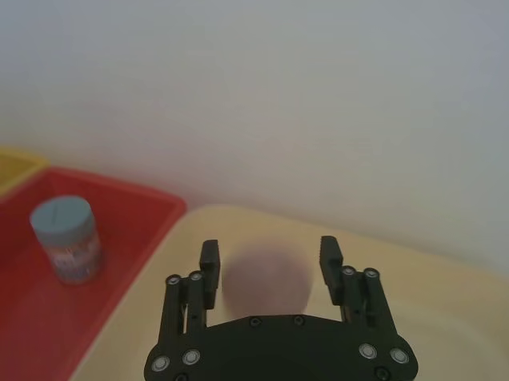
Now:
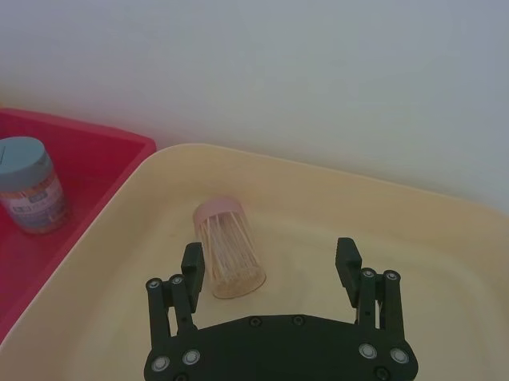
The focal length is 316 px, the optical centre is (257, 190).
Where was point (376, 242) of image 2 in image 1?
[391, 303]
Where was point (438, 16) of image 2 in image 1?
[444, 108]
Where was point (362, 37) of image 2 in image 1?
[377, 121]
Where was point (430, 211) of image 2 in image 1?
[443, 275]
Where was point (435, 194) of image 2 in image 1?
[447, 260]
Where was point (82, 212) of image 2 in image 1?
[115, 264]
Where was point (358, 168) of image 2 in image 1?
[373, 231]
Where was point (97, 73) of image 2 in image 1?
[137, 138]
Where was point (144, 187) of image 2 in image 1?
[176, 246]
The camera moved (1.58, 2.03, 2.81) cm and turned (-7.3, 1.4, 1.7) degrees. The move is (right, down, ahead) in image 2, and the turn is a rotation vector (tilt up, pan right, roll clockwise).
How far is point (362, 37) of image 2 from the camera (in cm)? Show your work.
Match in image 1: (377, 121)
Lens distortion: small
With the camera's turn undone = (377, 121) rotated by (7.3, -1.4, -1.7) degrees = (370, 75)
Parallax in y = 75 - 37 = 38 px
Pixels from centre = 75 - 190 = -115 px
Depth = (focal length * move down - pixels from centre * move ahead) / parallax = (316 * 2.03 - (-115) * 2.81) / 38 = (641.48 - (-323.15)) / 38 = 964.63 / 38 = 25.4 cm
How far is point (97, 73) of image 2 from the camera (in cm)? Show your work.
Match in image 1: (137, 138)
Lens distortion: small
With the camera's turn undone = (137, 138) rotated by (7.3, -1.4, -1.7) degrees = (122, 99)
Parallax in y = 99 - 73 = 26 px
Pixels from centre = 99 - 190 = -91 px
Depth = (focal length * move down - pixels from centre * move ahead) / parallax = (316 * 2.03 - (-91) * 2.81) / 26 = (641.48 - (-255.71)) / 26 = 897.19 / 26 = 34.5 cm
